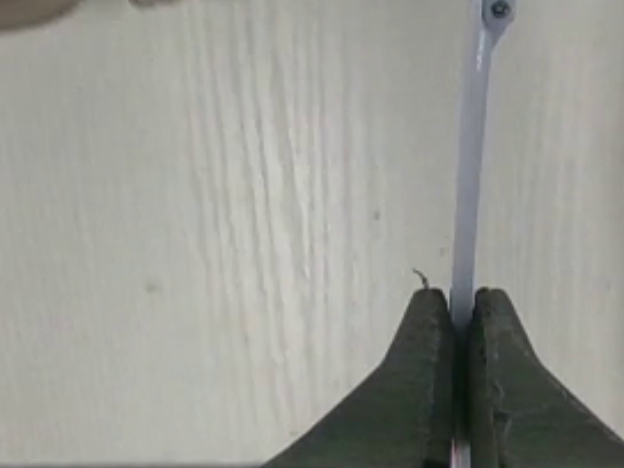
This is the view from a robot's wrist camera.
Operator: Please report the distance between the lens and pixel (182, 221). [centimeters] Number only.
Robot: 26.3
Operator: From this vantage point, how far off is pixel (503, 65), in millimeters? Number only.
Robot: 229
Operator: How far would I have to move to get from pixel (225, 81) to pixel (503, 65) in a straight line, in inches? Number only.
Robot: 3.0
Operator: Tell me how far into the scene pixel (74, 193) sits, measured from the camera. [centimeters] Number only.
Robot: 26.9
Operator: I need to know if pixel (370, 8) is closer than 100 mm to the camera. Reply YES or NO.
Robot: NO
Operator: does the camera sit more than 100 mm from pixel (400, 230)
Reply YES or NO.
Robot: YES
